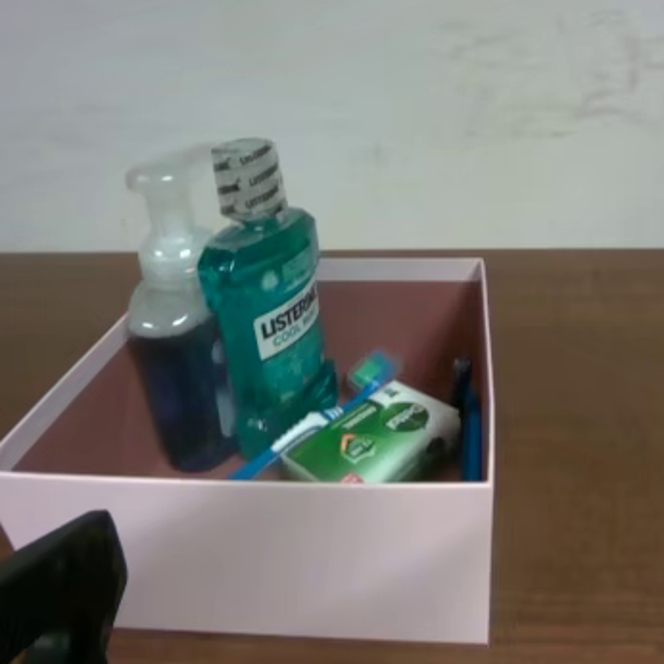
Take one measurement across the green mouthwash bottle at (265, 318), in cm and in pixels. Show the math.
Physical size ≈ 15.5 cm
Opposite edges: (242, 141), (281, 432)
Apparent size = √((281 - 242)² + (432 - 141)²) = 294 px
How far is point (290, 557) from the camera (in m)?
0.236
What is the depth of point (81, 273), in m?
0.606
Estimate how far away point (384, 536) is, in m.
0.227
